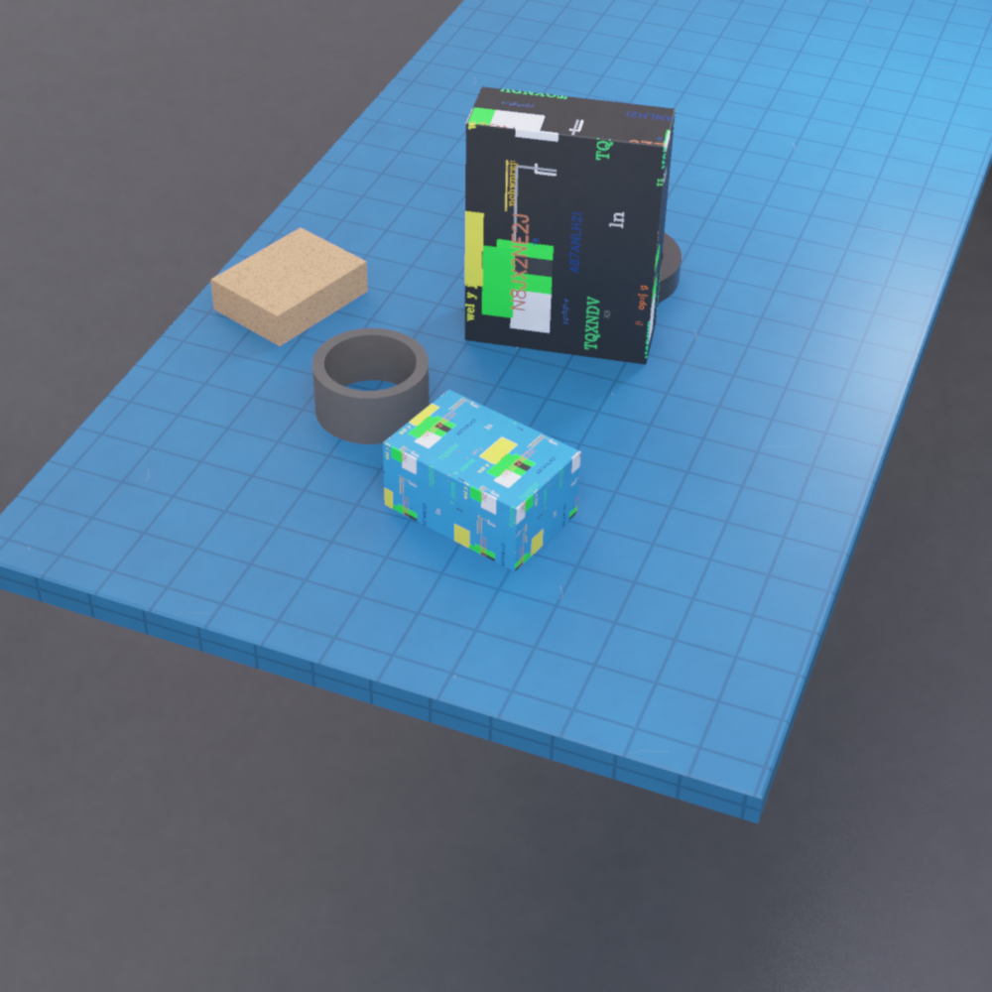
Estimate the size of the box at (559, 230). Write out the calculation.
Physical size ≈ 22.4 cm
Edge pixels: (549, 351), (572, 97)
Apparent size = √((572 - 549)² + (351 - 97)²) = 255 px
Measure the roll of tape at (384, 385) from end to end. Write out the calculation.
Physical size ≈ 9.3 cm
Edge pixels: (314, 387), (428, 384)
Apparent size = √((428 - 314)² + (387 - 384)²) = 114 px
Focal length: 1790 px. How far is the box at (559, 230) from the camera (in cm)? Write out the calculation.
Distance = focal length · physical size / apparent size = 1790 · 22.4 / 255 = 157.2 cm
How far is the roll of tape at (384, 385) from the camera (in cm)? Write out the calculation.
Distance = focal length · physical size / apparent size = 1790 · 9.3 / 114 = 146.0 cm
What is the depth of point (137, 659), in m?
2.333
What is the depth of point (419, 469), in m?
1.359
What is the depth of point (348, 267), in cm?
159.8
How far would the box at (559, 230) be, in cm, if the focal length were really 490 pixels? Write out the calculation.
Distance = focal length · physical size / apparent size = 490 · 22.4 / 255 = 43.0 cm
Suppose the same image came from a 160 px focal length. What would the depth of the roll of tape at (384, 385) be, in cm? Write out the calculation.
Distance = focal length · physical size / apparent size = 160 · 9.3 / 114 = 13.1 cm
